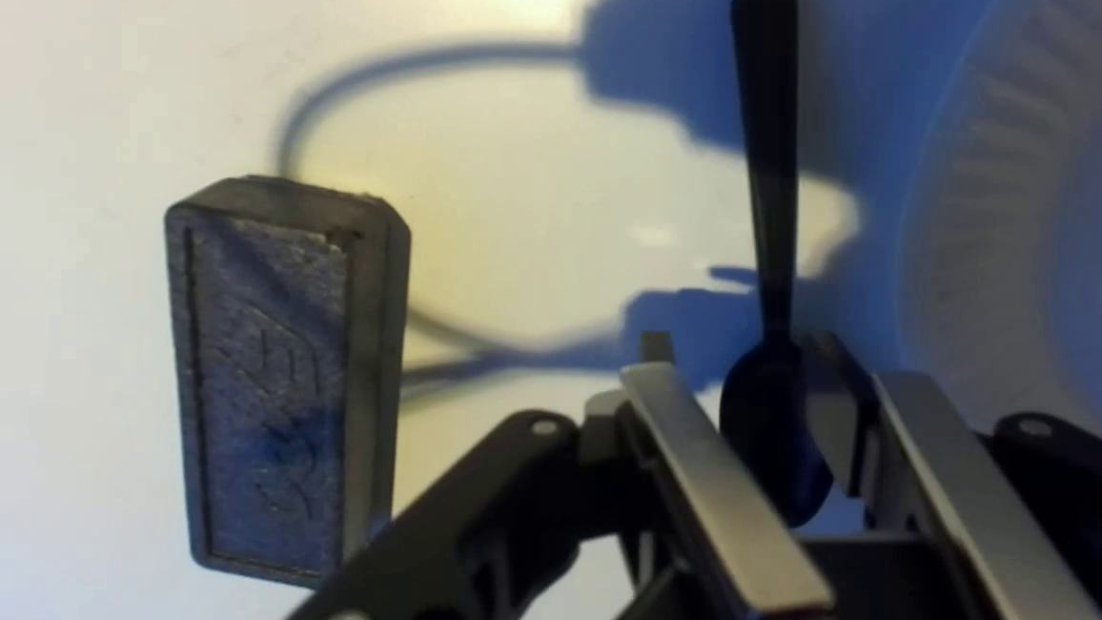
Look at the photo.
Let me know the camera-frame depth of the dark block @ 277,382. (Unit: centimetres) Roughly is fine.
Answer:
19 cm
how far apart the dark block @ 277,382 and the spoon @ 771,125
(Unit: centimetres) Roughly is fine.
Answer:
15 cm
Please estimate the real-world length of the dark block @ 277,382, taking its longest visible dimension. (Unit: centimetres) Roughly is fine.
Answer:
12 cm
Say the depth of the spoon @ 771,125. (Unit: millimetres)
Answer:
173 mm
